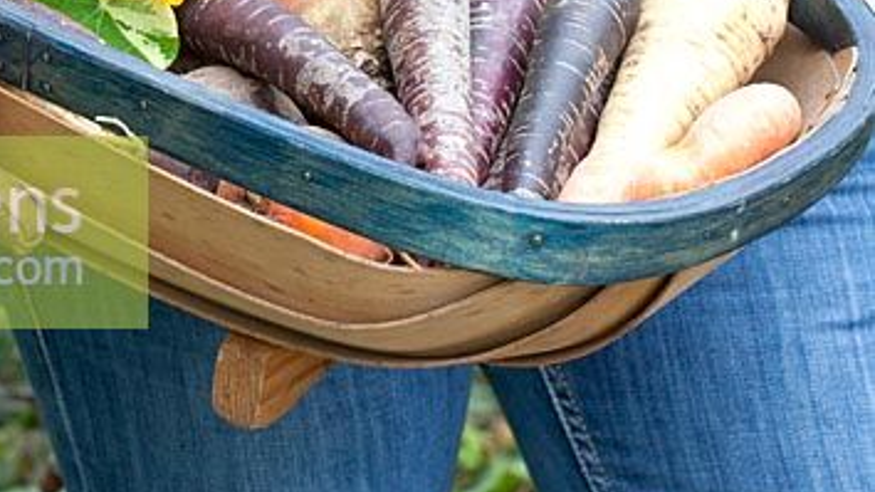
- the purple carrot near (428, 11) distance to camera (m): 1.60
- the parsnip near (685, 50) distance from the purple carrot near (428, 11) (m): 0.10
- depth to the orange carrot near (705, 149) (m): 1.55
- estimated depth of the parsnip near (685, 50) (m): 1.59
- estimated depth of the spot at pixel (824, 238) (m): 1.72
